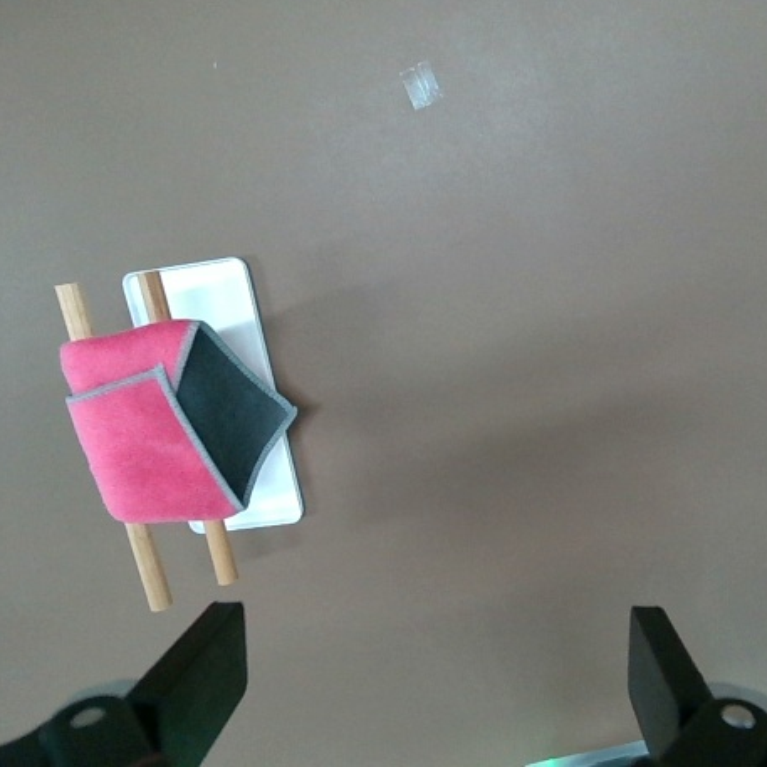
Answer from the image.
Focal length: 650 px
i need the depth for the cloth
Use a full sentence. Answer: The estimated depth of the cloth from the camera is 450 mm.
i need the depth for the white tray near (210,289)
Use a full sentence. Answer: The estimated depth of the white tray near (210,289) from the camera is 543 mm.
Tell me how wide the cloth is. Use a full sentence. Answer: From the image, the width of the cloth is estimated at 149 mm.
